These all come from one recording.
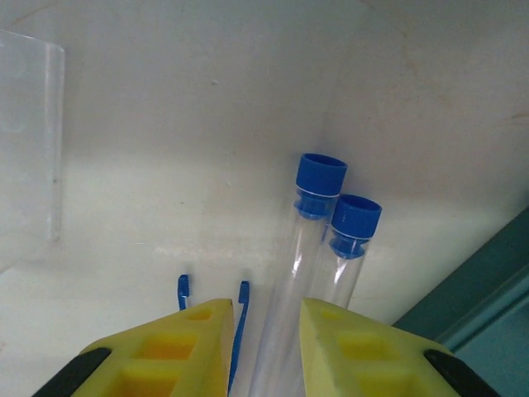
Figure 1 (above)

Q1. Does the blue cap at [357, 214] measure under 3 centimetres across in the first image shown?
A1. yes

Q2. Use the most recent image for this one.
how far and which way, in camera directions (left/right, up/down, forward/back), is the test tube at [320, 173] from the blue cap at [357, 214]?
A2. 1.3 centimetres left, then 1.3 centimetres up, then 0.2 centimetres back

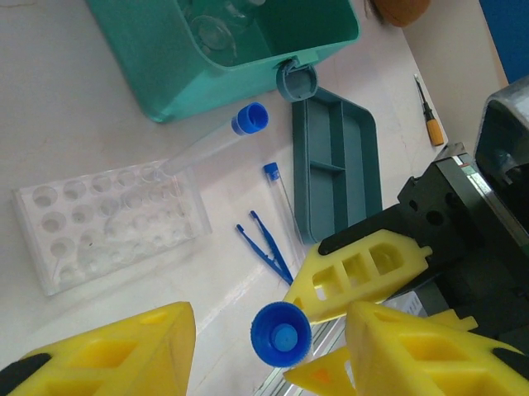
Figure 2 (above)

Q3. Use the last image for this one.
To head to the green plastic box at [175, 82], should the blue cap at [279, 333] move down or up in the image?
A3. up

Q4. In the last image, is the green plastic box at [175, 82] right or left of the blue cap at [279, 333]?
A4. left

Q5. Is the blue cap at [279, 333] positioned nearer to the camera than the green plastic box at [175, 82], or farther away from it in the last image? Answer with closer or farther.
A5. closer

